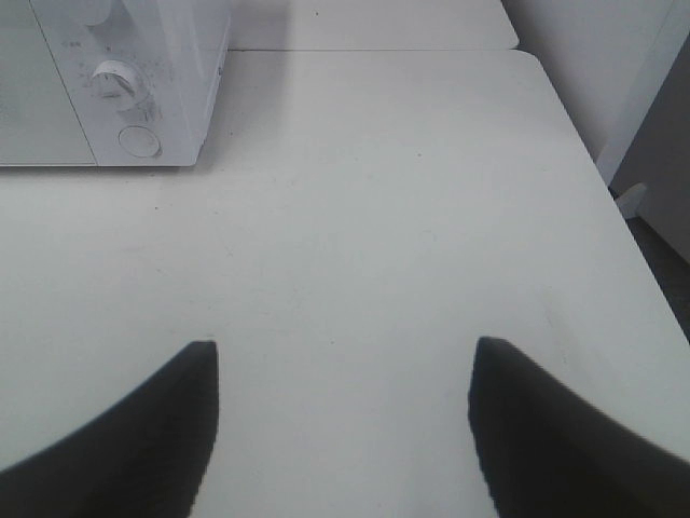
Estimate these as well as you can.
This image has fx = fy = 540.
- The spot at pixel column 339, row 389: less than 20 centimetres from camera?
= no
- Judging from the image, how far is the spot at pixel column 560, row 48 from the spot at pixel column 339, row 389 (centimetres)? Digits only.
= 53.4
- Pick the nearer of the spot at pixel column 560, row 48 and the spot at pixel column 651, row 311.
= spot at pixel column 651, row 311
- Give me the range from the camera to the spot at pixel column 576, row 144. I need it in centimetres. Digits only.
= 57.8
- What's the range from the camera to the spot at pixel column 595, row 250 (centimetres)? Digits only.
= 47.5
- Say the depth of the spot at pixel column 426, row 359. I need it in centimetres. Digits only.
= 39.7
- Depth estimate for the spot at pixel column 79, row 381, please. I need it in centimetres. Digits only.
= 38.5
